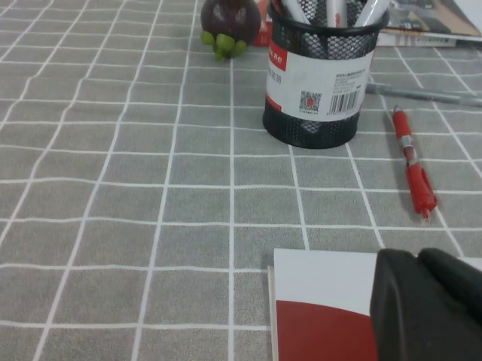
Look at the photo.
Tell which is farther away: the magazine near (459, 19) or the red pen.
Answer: The magazine.
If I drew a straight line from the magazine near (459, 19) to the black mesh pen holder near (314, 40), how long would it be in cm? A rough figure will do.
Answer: Approx. 33 cm.
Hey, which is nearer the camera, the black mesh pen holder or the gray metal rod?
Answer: The black mesh pen holder.
